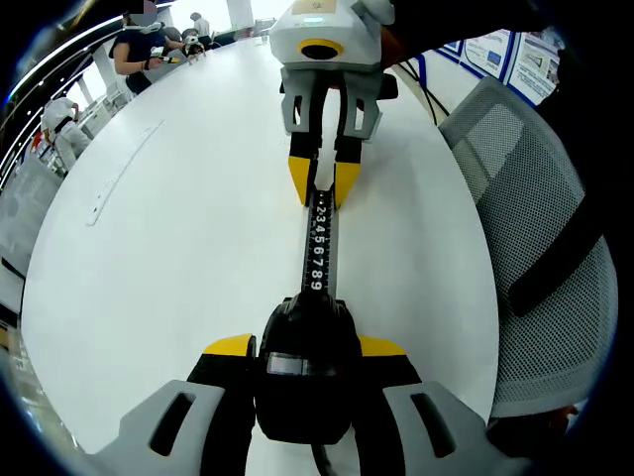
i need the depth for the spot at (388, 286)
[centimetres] 17.2 centimetres
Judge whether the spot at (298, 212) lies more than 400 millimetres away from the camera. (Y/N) N
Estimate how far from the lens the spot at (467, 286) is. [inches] 6.6 inches
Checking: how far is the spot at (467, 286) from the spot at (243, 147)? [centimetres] 32.2 centimetres
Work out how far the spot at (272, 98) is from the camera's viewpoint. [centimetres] 33.0 centimetres
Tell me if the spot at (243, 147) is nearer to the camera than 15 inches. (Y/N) Y
